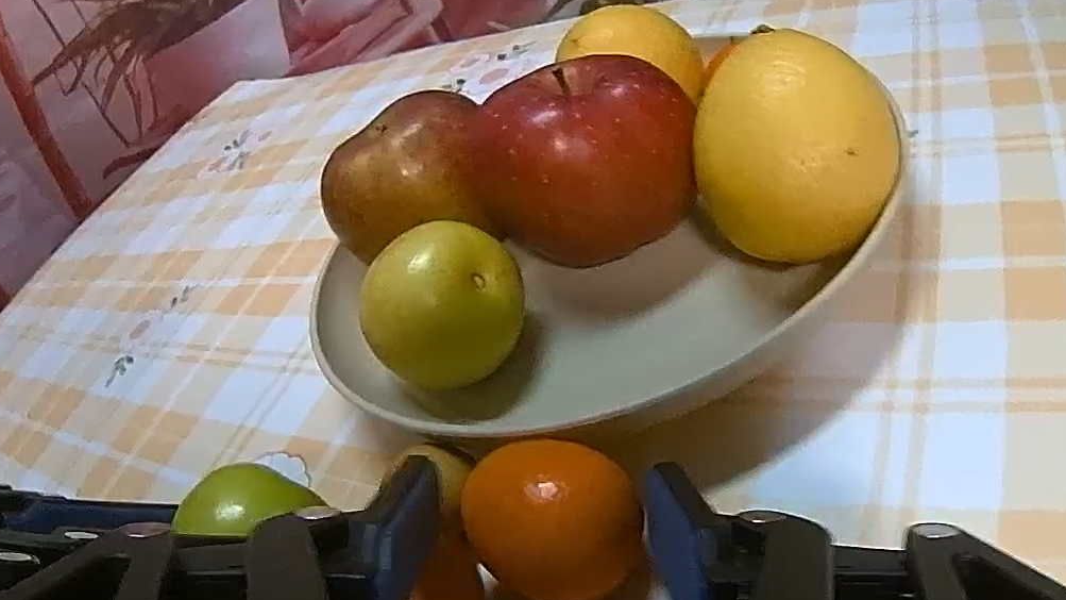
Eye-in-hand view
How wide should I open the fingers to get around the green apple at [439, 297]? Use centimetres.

I'd put it at 4.6 cm.

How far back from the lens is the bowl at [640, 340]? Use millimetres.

220 mm from the camera.

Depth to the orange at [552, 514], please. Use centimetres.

15.0 cm.

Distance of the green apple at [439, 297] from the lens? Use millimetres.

Roughly 209 mm.

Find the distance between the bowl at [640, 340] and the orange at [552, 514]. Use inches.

It's about 3.2 in.

